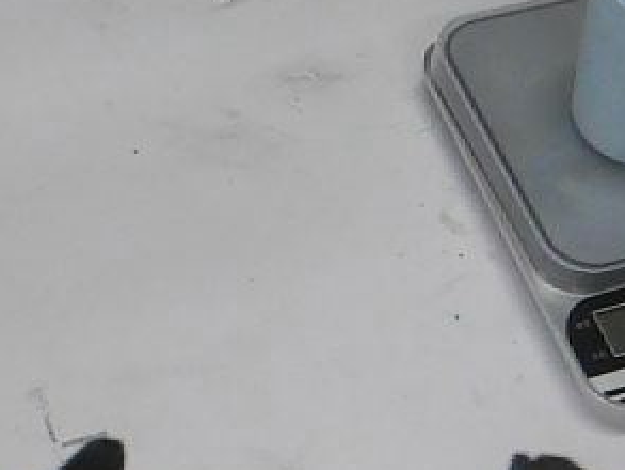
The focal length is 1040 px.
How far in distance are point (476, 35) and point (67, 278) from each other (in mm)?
209

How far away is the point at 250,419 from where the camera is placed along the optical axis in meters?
0.402

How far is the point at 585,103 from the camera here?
16.72 inches

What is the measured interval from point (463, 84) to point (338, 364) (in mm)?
135

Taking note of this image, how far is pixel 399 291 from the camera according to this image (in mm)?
438

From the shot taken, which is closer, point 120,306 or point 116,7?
point 120,306

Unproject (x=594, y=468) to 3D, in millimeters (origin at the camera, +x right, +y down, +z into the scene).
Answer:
(108, 89, 394)

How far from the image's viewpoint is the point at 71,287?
1.424ft

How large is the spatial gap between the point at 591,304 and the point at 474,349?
0.164ft

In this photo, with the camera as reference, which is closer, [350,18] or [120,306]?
[120,306]

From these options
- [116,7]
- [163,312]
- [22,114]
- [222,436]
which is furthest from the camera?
[116,7]

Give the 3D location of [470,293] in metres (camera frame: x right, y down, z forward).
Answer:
(0.067, 0.025, 0.439)

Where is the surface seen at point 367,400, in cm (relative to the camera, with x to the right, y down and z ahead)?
(2.2, 6.5, 40.8)

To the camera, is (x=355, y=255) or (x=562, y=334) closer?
(x=562, y=334)

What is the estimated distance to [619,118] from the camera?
16.08 inches

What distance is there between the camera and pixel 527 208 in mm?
419

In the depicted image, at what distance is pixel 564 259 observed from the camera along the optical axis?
406mm

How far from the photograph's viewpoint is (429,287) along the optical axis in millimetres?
440

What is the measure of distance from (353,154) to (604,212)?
4.71 inches

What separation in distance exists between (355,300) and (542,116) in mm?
112

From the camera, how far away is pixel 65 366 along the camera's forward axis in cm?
41.3

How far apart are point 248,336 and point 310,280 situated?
1.46 inches

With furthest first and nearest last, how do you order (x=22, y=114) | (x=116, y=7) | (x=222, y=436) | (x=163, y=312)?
(x=116, y=7) → (x=22, y=114) → (x=163, y=312) → (x=222, y=436)
